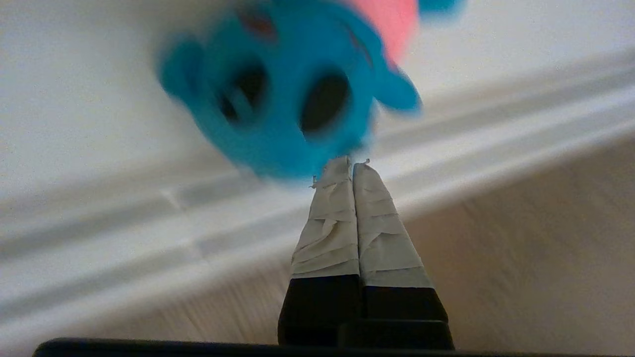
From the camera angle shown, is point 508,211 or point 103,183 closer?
point 103,183

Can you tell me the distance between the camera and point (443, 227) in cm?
40.0

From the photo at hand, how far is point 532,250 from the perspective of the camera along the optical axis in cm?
47.0

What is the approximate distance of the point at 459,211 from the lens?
40.7 centimetres

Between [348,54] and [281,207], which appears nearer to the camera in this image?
[348,54]

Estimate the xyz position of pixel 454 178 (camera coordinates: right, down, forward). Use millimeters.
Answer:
(134, -4, 316)

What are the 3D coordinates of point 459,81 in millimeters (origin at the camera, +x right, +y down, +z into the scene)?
(129, -93, 295)

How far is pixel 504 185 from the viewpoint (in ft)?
1.415

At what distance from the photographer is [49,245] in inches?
7.75

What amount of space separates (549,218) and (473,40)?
0.328m

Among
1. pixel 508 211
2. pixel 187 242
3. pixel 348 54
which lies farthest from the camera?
pixel 508 211

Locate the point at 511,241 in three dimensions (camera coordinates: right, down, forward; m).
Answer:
(0.272, 0.083, 0.450)

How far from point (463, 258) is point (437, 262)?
0.044 m

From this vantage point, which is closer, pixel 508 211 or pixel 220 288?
pixel 220 288

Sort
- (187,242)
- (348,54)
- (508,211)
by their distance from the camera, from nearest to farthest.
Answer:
(348,54), (187,242), (508,211)

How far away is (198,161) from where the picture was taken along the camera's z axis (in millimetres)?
220

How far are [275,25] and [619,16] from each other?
1.449 ft

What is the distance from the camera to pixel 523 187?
0.447 m

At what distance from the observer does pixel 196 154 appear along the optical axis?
21.9 cm

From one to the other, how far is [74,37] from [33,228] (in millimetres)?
114

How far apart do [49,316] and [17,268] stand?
37 mm

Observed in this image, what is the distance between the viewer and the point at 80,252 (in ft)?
0.670

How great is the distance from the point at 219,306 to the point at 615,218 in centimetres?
63.9
